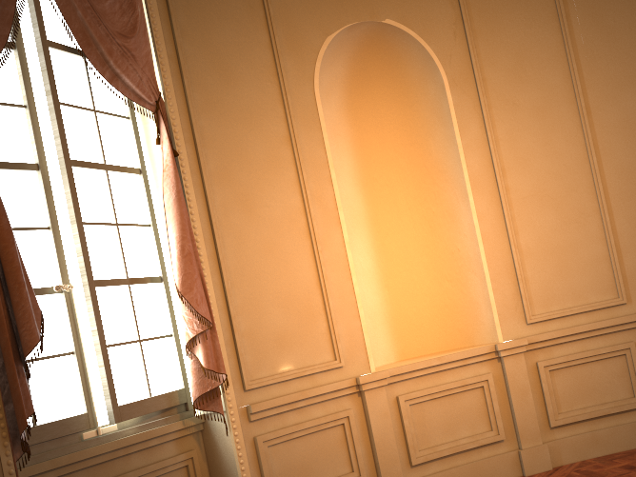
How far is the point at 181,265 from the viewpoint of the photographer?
457 centimetres

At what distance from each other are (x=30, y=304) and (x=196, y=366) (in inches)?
45.9

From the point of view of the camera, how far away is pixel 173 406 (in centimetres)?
465

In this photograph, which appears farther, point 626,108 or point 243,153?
point 626,108

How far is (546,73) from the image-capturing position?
5741 millimetres

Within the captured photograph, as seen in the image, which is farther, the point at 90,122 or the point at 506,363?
the point at 506,363

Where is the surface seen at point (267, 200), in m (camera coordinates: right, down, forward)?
(-0.30, -0.22, 5.11)

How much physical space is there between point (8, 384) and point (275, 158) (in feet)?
6.92

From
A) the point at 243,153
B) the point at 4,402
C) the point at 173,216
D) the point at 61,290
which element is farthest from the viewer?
the point at 243,153

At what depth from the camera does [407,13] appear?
5715 mm

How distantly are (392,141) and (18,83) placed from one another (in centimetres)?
257

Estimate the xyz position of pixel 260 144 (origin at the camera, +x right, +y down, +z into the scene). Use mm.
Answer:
(-340, -563, 5157)

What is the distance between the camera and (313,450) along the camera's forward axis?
16.2 ft

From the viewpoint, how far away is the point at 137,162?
16.1 feet

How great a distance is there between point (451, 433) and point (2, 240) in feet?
9.90

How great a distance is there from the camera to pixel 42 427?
4028 mm

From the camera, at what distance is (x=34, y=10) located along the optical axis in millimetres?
4429

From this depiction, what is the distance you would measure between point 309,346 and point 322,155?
3.94ft

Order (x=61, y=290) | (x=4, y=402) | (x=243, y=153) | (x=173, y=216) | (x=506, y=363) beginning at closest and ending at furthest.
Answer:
(x=4, y=402)
(x=61, y=290)
(x=173, y=216)
(x=243, y=153)
(x=506, y=363)

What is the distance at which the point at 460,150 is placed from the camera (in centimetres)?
565

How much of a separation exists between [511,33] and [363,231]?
170 centimetres

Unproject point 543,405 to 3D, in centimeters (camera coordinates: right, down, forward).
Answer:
(151, 111, 550)

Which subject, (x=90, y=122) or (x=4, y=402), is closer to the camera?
(x=4, y=402)
